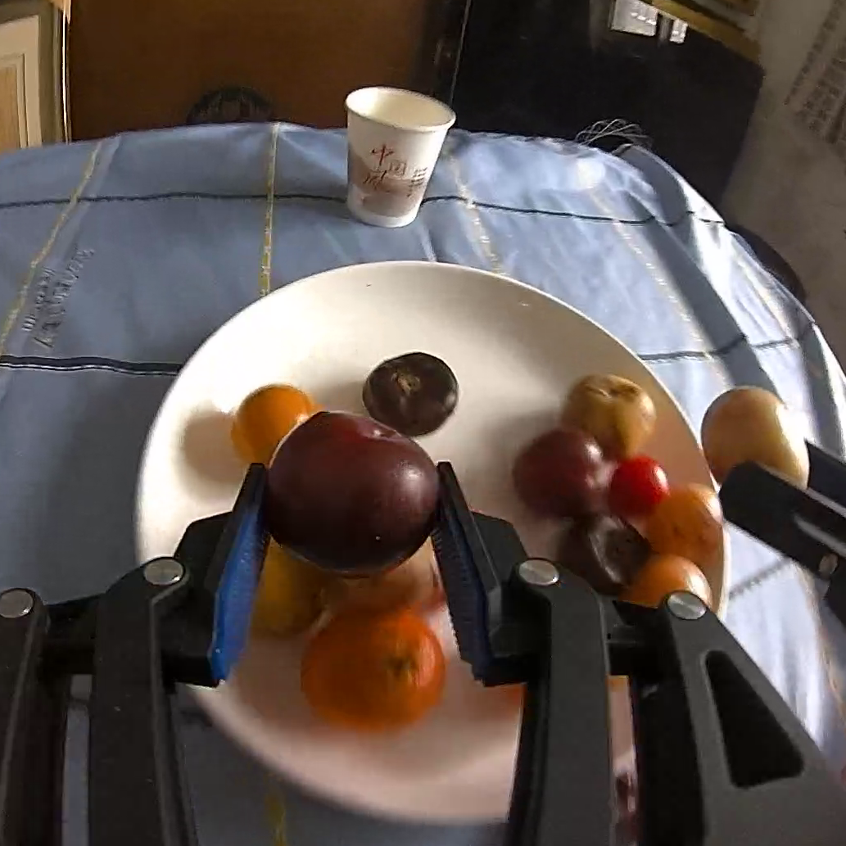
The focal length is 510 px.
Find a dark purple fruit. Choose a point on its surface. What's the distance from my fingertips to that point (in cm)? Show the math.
Where the fingertips would meet: pixel (348, 485), depth ≈ 13.1 cm
Dark purple fruit: pixel (349, 488), depth ≈ 9.9 cm
Ahead = object depth - fingertip depth = 9.9 - 13.1 = -3.2 cm
Right of the fingertips ≈ 0.0 cm
Down from the fingertips ≈ -0.8 cm
Total distance = sqrt(ahead^2 + right^2 + down^2) = sqrt((-3.2)^2 + 0.0^2 + (-0.8)^2) = 3.3 cm
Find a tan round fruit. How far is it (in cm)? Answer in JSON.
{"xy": [745, 426], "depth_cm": 10.5}
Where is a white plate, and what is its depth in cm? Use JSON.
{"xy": [513, 344], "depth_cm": 26.5}
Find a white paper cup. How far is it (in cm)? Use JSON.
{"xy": [395, 129], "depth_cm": 28.8}
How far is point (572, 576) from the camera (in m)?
0.07
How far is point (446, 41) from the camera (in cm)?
97.7
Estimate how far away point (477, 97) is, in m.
1.02
